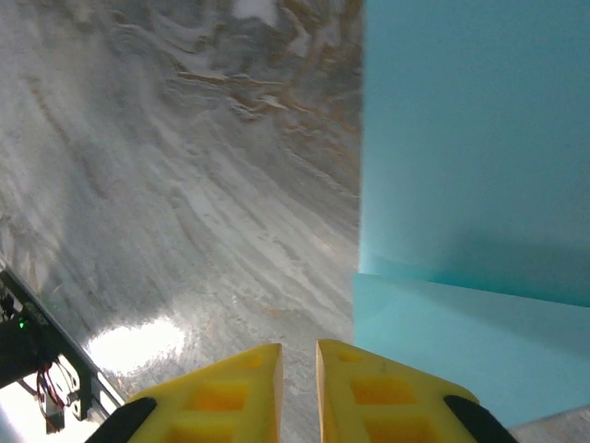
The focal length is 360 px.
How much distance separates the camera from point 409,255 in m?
0.120

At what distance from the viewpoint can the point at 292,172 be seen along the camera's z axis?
14.1cm

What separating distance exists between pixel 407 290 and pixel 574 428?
58 millimetres

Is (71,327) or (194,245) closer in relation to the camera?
(194,245)

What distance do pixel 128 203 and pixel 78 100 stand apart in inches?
3.00

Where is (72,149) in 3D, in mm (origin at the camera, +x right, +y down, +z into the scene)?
(-156, -51, 248)

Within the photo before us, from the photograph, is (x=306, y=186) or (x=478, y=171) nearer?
(x=478, y=171)

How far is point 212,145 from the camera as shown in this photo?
6.46 inches

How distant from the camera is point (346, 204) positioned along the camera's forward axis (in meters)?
0.130

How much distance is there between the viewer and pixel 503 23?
0.298 ft

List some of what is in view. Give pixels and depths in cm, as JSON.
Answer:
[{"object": "paper", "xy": [469, 139], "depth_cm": 10.1}]

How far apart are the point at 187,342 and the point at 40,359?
253mm

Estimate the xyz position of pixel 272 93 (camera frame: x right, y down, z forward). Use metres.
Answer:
(-0.009, -0.049, 0.138)

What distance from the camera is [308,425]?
168mm

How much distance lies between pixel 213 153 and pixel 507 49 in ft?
0.389

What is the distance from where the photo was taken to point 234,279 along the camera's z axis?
176 millimetres

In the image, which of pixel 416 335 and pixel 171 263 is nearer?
pixel 416 335

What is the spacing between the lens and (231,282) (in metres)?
0.178
